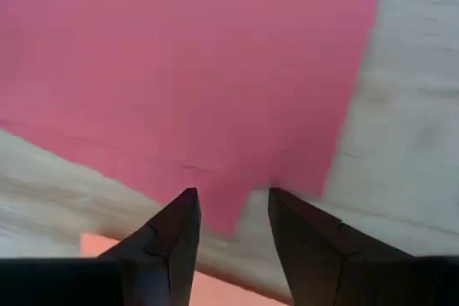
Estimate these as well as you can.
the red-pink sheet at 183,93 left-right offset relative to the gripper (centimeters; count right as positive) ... -2.2
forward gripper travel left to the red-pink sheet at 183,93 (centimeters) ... 1.8
